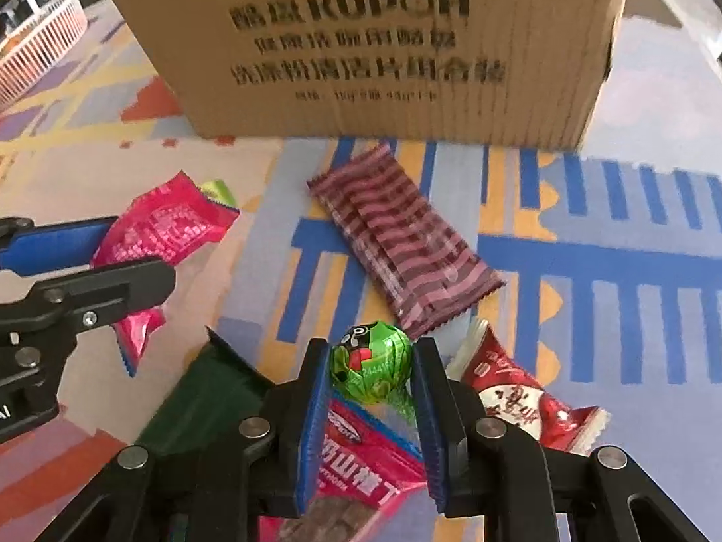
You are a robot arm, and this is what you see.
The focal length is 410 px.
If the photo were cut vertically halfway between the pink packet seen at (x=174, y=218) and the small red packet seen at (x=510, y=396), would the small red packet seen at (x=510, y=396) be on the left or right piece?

Right.

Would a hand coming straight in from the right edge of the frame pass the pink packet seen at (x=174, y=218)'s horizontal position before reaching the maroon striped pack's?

No.

